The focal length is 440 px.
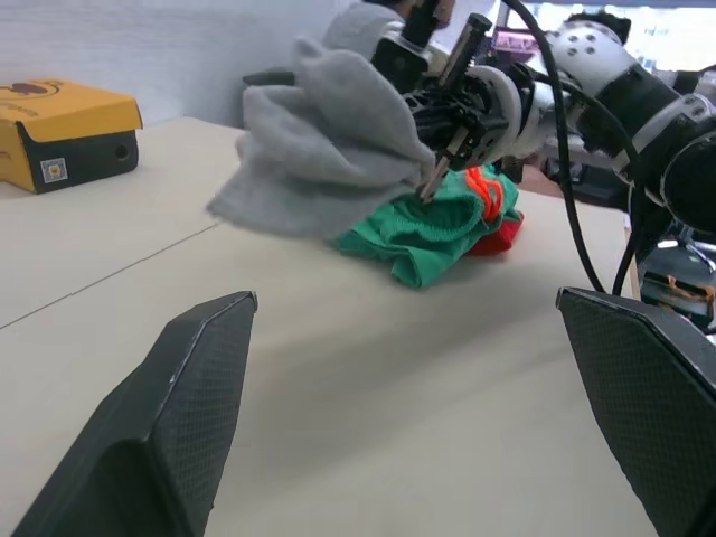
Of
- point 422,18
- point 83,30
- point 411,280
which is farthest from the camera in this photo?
point 83,30

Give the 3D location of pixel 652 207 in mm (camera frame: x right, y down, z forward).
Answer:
(208, -42, 303)

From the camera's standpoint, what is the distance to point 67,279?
1.110ft

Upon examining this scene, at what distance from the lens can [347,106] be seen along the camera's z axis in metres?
0.188

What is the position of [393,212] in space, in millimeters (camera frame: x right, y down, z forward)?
(36, -53, 415)

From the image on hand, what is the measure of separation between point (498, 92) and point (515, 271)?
191mm

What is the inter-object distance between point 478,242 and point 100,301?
32.7 centimetres

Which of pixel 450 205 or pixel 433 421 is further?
pixel 450 205

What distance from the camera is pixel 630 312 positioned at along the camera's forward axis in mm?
75

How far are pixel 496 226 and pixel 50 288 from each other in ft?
1.211

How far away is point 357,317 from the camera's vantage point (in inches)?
12.80

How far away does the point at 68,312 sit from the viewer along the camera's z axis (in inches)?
11.90

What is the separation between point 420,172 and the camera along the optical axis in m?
0.219

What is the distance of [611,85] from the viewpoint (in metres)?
0.290

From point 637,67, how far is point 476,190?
0.478 ft

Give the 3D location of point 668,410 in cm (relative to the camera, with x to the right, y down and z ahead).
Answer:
(4.7, 2.1, 6.4)

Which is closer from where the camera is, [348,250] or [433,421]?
[433,421]

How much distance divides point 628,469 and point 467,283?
12.32 inches

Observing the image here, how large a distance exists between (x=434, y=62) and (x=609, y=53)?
0.127 meters

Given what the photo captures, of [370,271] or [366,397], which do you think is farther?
[370,271]

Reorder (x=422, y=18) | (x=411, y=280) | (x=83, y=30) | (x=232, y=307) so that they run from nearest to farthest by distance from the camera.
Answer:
(x=232, y=307), (x=422, y=18), (x=411, y=280), (x=83, y=30)

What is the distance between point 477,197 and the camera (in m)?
0.381

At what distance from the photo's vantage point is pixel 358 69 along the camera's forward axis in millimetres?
180
